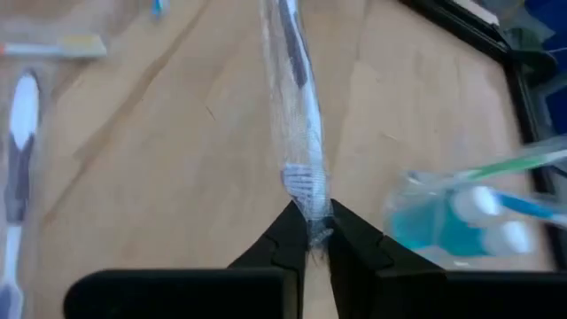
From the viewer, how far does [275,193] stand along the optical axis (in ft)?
0.813

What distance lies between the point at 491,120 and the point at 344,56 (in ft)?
0.847

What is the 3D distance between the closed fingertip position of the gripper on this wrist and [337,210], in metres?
0.018

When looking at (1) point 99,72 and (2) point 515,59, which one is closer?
(1) point 99,72

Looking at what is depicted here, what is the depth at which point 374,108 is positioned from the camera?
34.6 centimetres

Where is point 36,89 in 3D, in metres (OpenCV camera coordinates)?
(-0.184, -0.052, 0.211)

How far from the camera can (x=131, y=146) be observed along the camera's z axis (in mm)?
220

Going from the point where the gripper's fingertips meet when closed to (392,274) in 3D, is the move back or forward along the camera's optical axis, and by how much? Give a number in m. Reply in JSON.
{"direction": "back", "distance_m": 0.055}

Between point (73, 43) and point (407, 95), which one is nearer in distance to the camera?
point (73, 43)

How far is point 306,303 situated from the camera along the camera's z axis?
217 millimetres

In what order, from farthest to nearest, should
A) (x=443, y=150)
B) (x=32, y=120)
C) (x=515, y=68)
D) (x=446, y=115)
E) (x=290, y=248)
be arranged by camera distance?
(x=515, y=68) > (x=446, y=115) > (x=443, y=150) > (x=32, y=120) > (x=290, y=248)

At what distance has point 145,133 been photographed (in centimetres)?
22.9

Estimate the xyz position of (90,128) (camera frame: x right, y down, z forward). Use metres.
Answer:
(-0.147, -0.024, 0.215)

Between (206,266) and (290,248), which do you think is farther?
(206,266)

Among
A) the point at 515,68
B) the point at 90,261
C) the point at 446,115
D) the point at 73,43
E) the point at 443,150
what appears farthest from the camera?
the point at 515,68

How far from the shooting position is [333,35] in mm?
381

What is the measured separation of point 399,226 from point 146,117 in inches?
9.65

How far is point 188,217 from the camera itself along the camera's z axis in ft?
0.700

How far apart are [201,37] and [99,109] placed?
127mm

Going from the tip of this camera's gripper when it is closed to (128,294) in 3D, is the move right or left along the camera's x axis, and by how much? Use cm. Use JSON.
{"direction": "left", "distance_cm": 3.0}

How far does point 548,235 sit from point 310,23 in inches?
15.86

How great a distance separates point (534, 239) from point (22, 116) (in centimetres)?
52.4

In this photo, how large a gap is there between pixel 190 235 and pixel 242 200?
4.8 centimetres

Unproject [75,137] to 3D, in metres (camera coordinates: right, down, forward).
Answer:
(-0.153, -0.017, 0.208)

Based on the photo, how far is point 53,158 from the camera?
19.7cm

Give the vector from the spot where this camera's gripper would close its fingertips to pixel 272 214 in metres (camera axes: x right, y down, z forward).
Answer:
(-0.021, 0.026, 0.129)

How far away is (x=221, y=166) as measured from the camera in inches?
9.50
